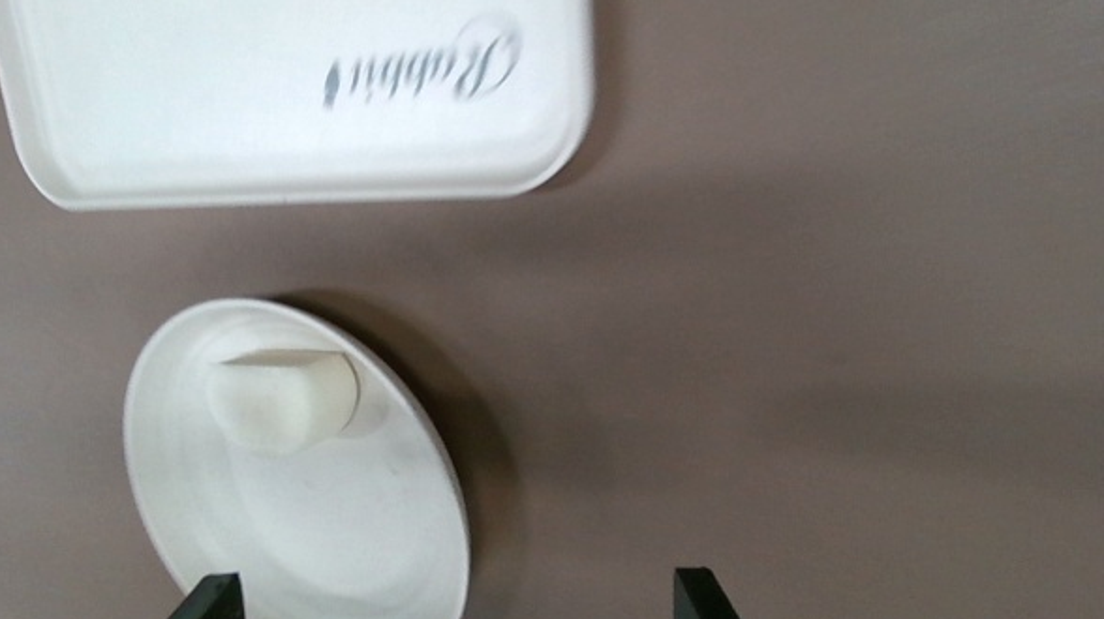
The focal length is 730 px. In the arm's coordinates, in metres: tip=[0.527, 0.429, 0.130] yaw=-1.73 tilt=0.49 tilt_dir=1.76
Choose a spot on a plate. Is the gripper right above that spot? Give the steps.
Plate: at (325, 588)
Going straight down, the gripper lands at: (629, 387)
Offset right in the picture ≈ -0.153 m
Offset up in the picture ≈ -0.132 m
Picture right, in the arm's axes = (cos(yaw), sin(yaw)) = (cos(-1.73), sin(-1.73)) = (-0.159, -0.987)
Picture up, in the arm's axes = (-sin(yaw), cos(yaw)) = (0.987, -0.159)
Move = offset right * picture right + offset up * picture up = -0.153 * (-0.159, -0.987) + (-0.132) * (0.987, -0.159) = (-0.106, 0.172) m
Goal = tip + move = (0.527, 0.429) + (-0.106, 0.172) = (0.421, 0.601) m
Distance to move = sqrt((-0.106)^2 + 0.172^2) = 0.202 m
Lined up (within 0.02 m)? 0.202 >= 0.02, so no
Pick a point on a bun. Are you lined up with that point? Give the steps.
Bun: at (284, 398)
Going straight down, the gripper lands at: (629, 387)
Offset right in the picture ≈ -0.131 m
Offset up in the picture ≈ -0.009 m
Picture right, in the arm's axes = (cos(yaw), sin(yaw)) = (cos(-1.73), sin(-1.73)) = (-0.159, -0.987)
Picture up, in the arm's axes = (-sin(yaw), cos(yaw)) = (0.987, -0.159)
Move = offset right * picture right + offset up * picture up = -0.131 * (-0.159, -0.987) + (-0.009) * (0.987, -0.159) = (0.012, 0.131) m
Goal = tip + move = (0.527, 0.429) + (0.012, 0.131) = (0.539, 0.560) m
Distance to move = sqrt(0.012^2 + 0.131^2) = 0.132 m
Lined up (within 0.02 m)? 0.132 >= 0.02, so no
